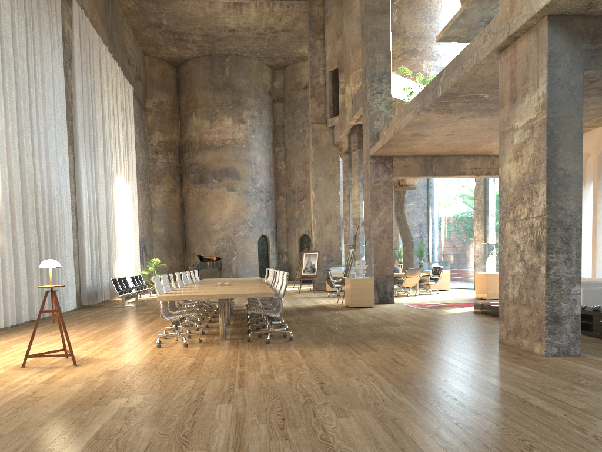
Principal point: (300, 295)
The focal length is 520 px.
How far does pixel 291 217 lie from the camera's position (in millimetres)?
28065

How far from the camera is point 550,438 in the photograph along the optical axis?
334 centimetres

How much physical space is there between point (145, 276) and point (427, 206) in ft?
42.9

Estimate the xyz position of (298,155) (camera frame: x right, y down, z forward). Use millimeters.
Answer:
(-140, -7436, 27302)

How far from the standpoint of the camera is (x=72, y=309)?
44.3 ft

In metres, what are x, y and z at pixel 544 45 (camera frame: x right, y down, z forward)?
(2.75, -2.83, 5.83)

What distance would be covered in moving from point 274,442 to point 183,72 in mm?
27082

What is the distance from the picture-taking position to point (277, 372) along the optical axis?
5524 mm

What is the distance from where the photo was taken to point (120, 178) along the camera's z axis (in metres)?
19.2

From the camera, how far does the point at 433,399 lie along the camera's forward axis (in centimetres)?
433

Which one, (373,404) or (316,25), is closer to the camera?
(373,404)

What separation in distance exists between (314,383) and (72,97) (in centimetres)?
1325

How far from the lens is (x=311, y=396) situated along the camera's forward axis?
450cm

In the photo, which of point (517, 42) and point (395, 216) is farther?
point (395, 216)

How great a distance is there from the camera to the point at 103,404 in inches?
175

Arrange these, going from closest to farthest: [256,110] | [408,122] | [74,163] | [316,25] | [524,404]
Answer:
[524,404] → [408,122] → [74,163] → [316,25] → [256,110]

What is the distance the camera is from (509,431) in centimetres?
348

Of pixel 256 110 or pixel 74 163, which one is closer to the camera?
pixel 74 163

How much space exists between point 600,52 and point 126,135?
18106 millimetres

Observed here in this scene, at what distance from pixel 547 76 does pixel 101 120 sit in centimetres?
1475

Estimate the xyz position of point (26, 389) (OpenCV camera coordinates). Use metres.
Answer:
(-2.69, 0.91, 5.06)

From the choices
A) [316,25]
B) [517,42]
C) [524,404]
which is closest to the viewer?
[524,404]

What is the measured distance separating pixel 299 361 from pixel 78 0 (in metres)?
14.8
